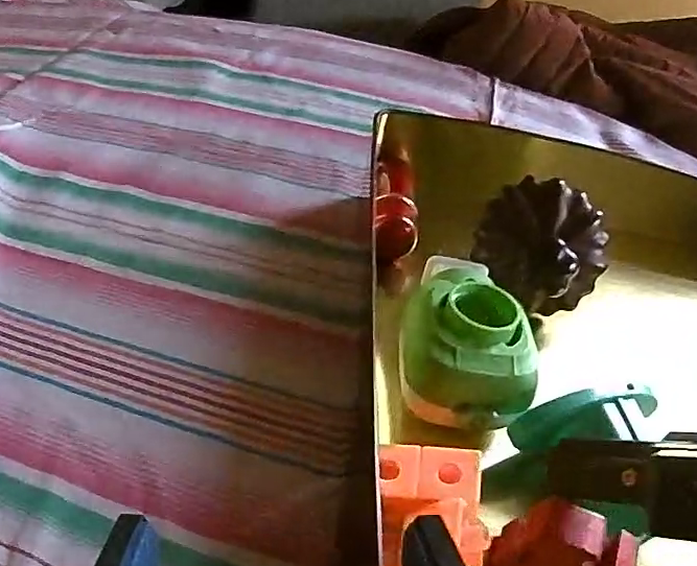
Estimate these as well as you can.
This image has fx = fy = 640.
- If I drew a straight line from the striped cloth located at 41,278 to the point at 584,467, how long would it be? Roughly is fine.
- ~0.25 m
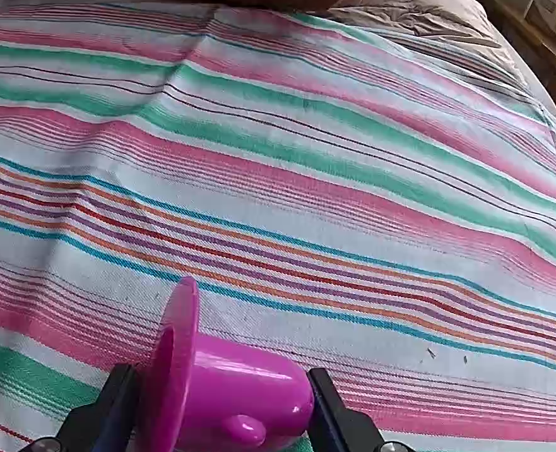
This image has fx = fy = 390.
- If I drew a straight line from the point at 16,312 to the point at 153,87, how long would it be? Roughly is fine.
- ~0.14 m
